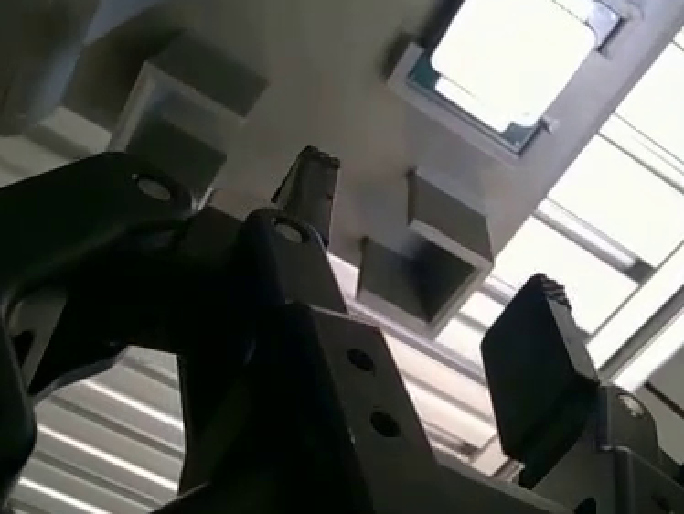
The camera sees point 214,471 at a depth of four inches.
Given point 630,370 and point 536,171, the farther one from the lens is point 630,370.
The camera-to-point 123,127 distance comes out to nine inches.
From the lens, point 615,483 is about four inches away.
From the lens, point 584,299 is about twelve inches away.
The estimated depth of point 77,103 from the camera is eleven inches.
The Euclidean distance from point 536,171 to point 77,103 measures seven inches.
